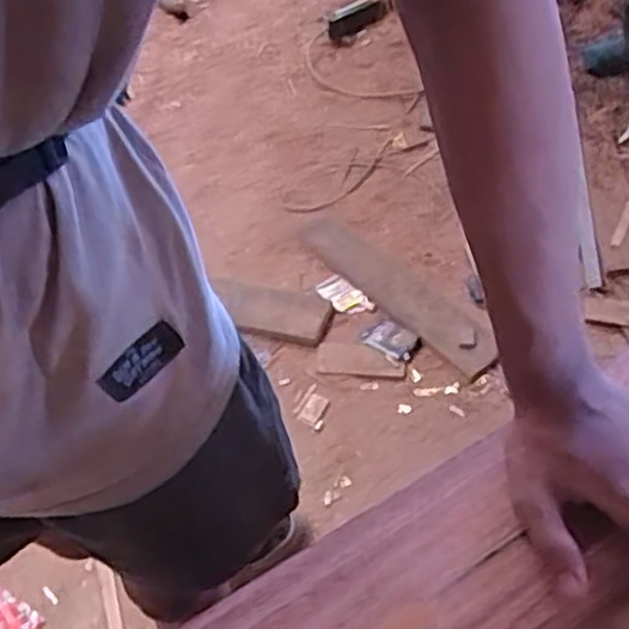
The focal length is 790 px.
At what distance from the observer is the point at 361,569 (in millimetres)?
413

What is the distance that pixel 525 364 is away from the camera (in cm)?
42.3

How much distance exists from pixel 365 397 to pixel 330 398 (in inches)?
2.71

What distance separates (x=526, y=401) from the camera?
1.403ft

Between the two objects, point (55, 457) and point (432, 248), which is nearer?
point (55, 457)

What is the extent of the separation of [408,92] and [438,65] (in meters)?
1.91

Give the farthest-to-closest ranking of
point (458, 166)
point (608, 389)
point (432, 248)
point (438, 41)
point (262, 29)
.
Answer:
point (262, 29)
point (432, 248)
point (608, 389)
point (458, 166)
point (438, 41)

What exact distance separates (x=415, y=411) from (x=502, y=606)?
1.13 metres

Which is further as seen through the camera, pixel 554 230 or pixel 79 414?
pixel 79 414

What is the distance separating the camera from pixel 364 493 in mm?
1406

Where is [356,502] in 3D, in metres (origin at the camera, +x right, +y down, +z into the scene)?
(0.077, 0.338, 1.394)

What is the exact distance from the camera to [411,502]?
0.43 m

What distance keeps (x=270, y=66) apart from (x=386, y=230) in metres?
0.79

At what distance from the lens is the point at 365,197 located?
189.4cm

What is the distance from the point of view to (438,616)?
388mm

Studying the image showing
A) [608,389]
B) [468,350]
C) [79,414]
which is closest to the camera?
[608,389]

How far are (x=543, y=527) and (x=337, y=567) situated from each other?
111mm

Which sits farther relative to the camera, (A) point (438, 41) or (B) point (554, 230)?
(B) point (554, 230)

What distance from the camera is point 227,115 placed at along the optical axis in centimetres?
217.3

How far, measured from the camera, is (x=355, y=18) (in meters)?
2.43

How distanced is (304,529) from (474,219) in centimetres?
108.3

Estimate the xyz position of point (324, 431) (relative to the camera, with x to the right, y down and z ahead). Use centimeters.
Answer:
(2.0, 22.3, 149.2)

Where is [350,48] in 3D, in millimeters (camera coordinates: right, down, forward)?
(110, -782, 2364)
